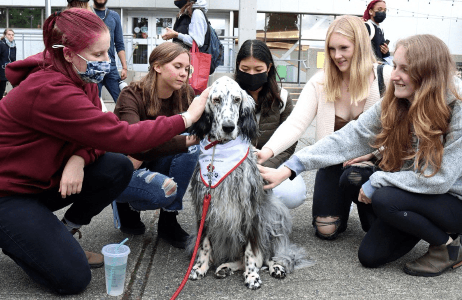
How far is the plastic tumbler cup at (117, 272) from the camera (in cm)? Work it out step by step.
Opposite edges: (115, 243), (115, 295)
Real size: about 27.5 cm
Size in pixels = 295 - 243 = 52 px
Focal length: about 460 px
Depth = focal length * real size / size in pixels = 460 * 27.5 / 52 = 243.3 cm
